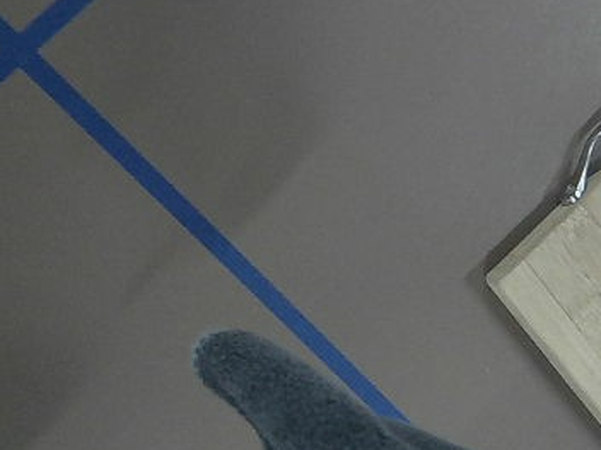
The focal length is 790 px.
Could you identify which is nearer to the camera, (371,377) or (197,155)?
(197,155)

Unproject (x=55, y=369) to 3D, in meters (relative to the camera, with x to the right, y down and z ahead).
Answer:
(-0.114, 0.068, 0.378)

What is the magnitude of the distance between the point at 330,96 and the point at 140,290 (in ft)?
0.430

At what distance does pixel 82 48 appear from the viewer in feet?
1.192

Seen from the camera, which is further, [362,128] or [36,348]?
[362,128]

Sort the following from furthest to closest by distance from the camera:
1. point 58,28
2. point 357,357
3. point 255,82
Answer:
point 357,357 → point 255,82 → point 58,28

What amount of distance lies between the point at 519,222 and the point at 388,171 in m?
0.082

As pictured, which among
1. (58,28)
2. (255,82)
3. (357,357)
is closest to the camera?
(58,28)

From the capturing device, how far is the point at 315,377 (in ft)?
0.626

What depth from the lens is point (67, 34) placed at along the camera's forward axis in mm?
361

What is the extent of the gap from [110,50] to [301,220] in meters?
0.119

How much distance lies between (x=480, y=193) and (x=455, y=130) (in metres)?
0.037

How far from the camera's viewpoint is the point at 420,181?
0.410 meters

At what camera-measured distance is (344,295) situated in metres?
0.407

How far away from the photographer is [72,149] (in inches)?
14.47

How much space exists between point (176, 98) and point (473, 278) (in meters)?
0.181

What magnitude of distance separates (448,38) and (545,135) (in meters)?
0.076

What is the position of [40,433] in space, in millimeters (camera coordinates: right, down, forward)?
(-122, 99, 379)

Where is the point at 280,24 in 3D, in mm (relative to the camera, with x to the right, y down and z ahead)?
(-9, -95, 383)

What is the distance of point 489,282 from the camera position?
41.9cm

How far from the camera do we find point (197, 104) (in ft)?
1.241

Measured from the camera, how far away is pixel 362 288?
1.344 feet

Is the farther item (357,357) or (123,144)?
(357,357)
